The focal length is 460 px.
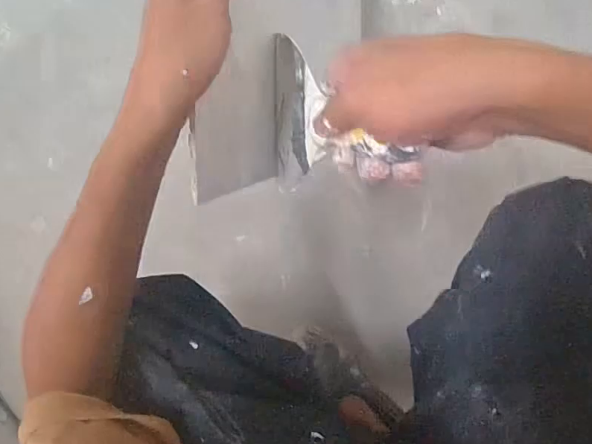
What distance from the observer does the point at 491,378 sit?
234 mm

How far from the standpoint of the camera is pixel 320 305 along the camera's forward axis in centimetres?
76.8

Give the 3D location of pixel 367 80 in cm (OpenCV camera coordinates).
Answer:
(3.5, -7.0, 21.8)

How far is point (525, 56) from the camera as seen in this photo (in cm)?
17.5

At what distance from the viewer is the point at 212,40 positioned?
262 mm

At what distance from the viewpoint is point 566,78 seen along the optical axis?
174 millimetres

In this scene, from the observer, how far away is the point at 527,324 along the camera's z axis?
0.221 meters

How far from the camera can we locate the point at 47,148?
2.661 feet

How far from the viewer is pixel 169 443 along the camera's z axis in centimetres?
35.7

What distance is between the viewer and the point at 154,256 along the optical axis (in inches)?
33.29
